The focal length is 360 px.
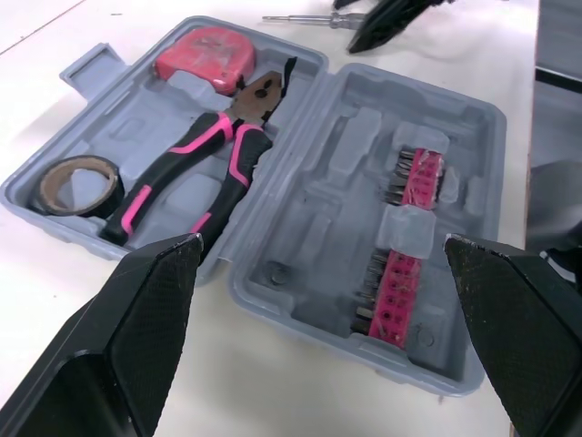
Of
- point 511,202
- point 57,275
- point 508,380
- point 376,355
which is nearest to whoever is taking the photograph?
point 508,380

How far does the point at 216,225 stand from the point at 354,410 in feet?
0.355

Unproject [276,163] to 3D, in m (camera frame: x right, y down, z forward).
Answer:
(-0.009, -0.033, 0.211)

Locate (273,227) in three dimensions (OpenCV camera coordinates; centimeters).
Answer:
(-1.0, 0.4, 18.9)

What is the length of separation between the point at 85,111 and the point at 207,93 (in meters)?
0.076

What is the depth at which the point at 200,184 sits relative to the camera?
0.210m

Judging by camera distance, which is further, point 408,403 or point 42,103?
point 42,103

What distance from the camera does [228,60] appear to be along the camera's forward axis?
9.82 inches

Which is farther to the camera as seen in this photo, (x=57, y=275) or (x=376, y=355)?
(x=57, y=275)

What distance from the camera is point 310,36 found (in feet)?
1.042

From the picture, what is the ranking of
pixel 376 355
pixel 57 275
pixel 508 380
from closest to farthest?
pixel 508 380
pixel 376 355
pixel 57 275

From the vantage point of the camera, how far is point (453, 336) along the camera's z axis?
173mm

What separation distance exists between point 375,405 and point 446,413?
0.032m

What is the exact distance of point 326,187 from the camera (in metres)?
0.213

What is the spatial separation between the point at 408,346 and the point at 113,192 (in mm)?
172

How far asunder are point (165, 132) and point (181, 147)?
1.06 inches

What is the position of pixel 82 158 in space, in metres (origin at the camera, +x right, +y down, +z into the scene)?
(-0.120, -0.035, 0.204)

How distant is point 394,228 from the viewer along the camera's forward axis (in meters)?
0.191

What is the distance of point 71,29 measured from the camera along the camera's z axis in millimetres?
305

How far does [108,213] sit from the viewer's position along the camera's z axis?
19.3 centimetres

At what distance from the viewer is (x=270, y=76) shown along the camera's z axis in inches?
9.95

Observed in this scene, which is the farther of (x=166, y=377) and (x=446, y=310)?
(x=446, y=310)

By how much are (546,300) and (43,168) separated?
0.231m
